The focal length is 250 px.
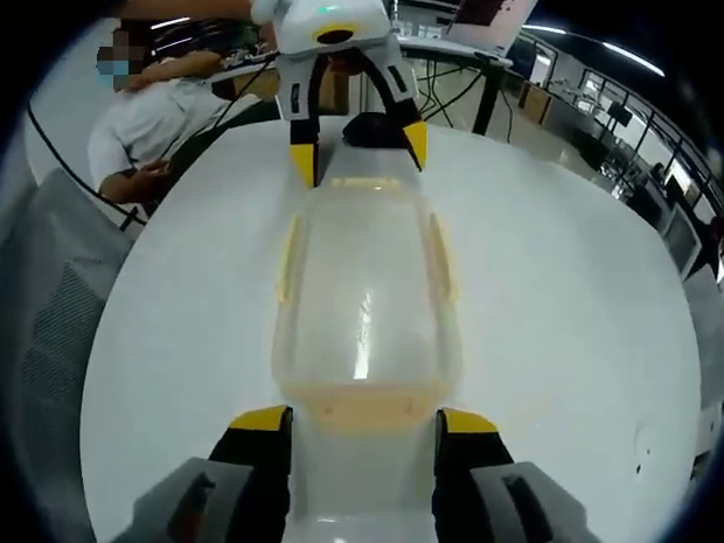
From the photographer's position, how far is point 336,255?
181 mm

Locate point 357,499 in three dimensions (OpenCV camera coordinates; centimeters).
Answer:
(-0.2, 12.5, 9.2)

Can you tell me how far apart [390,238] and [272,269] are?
93 millimetres

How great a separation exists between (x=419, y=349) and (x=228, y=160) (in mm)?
316

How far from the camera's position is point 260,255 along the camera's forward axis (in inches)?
7.12

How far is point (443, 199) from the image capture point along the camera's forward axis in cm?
22.5

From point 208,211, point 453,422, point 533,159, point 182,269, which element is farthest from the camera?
point 533,159

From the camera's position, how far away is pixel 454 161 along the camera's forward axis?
0.887 feet

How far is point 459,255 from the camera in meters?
0.19

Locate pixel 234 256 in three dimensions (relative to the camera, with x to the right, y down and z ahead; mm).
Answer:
(-103, -14, 180)

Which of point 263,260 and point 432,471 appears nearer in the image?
point 432,471

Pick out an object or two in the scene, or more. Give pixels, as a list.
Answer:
- seated person (159, 119)
- grey mesh chair (49, 331)

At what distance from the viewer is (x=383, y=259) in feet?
0.59

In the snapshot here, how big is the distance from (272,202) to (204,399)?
0.18m

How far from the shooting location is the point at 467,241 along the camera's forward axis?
0.20 meters

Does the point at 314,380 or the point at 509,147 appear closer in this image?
the point at 314,380

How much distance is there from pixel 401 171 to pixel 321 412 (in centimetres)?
23.6

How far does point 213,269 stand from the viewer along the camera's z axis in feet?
0.57
